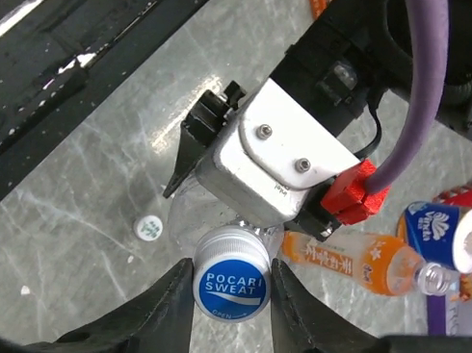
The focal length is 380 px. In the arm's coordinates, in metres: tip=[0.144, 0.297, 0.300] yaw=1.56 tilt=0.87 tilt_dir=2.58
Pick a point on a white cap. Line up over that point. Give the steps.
White cap: at (230, 260)
Going straight down, the gripper lands at: (231, 268)
Offset right in the picture ≈ -0.007 m
Offset up in the picture ≈ 0.008 m
Picture right, in the arm's axes = (cos(yaw), sin(yaw)) = (cos(1.56), sin(1.56)) = (0.011, 1.000)
Picture up, in the arm's axes = (-sin(yaw), cos(yaw)) = (-1.000, 0.011)
Move = offset right * picture right + offset up * picture up = -0.007 * (0.011, 1.000) + 0.008 * (-1.000, 0.011) = (-0.008, -0.007) m
Goal = tip + move = (0.144, 0.297) + (-0.008, -0.007) = (0.136, 0.290) m
Distance to move = sqrt((-0.008)^2 + (-0.007)^2) = 0.011 m
Lined up before the move (within 0.02 m)? 0.011 < 0.02, so yes
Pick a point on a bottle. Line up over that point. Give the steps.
Bottle: at (384, 264)
Going straight down, the gripper lands at: (231, 268)
Offset right in the picture ≈ 0.237 m
Offset up in the picture ≈ -0.061 m
Picture right, in the arm's axes = (cos(yaw), sin(yaw)) = (cos(1.56), sin(1.56)) = (0.011, 1.000)
Picture up, in the arm's axes = (-sin(yaw), cos(yaw)) = (-1.000, 0.011)
Move = offset right * picture right + offset up * picture up = 0.237 * (0.011, 1.000) + (-0.061) * (-1.000, 0.011) = (0.064, 0.236) m
Goal = tip + move = (0.144, 0.297) + (0.064, 0.236) = (0.208, 0.533) m
Distance to move = sqrt(0.064^2 + 0.236^2) = 0.245 m
Lined up before the move (within 0.02 m)? 0.245 >= 0.02, so no
